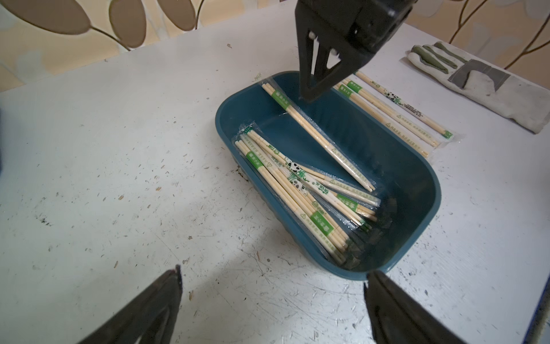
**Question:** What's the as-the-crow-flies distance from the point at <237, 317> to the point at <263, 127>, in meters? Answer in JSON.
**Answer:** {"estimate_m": 0.231}

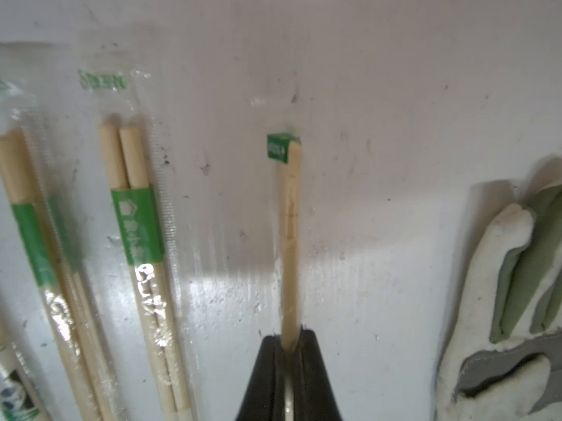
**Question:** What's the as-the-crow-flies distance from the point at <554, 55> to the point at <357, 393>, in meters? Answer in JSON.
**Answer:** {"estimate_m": 0.197}

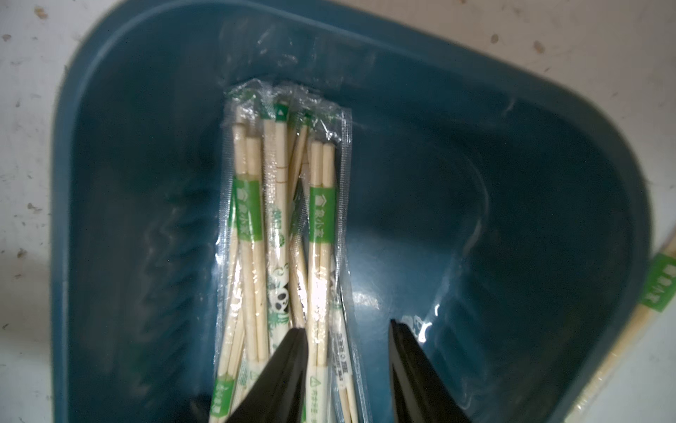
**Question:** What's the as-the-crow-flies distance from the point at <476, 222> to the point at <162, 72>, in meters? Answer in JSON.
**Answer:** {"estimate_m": 0.144}

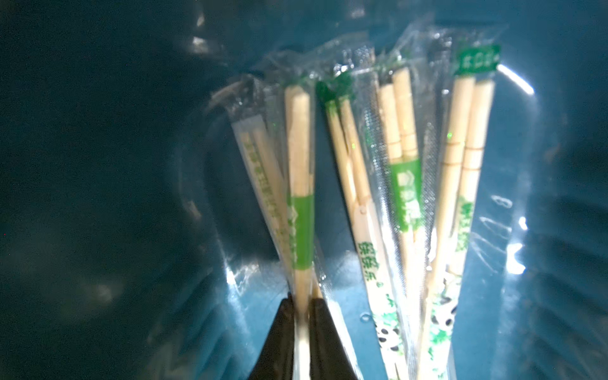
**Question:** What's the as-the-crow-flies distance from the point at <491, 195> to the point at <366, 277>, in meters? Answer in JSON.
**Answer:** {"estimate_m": 0.057}

